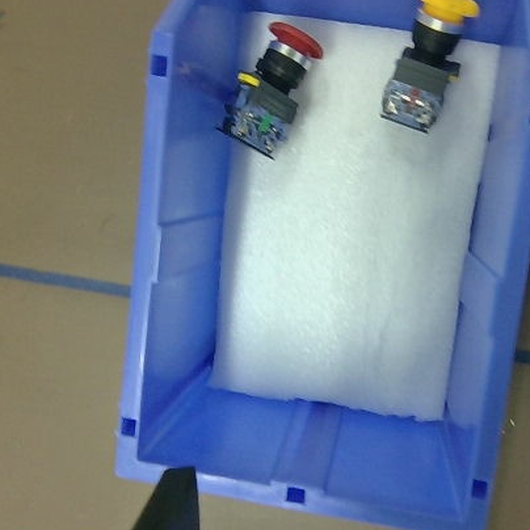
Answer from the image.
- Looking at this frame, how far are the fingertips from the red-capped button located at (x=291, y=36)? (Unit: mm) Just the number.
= 291
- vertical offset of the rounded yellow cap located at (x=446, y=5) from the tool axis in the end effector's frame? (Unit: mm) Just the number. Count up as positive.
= 184
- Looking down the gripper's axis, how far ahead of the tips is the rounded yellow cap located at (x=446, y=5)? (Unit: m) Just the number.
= 0.210
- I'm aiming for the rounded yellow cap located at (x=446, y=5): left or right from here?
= right
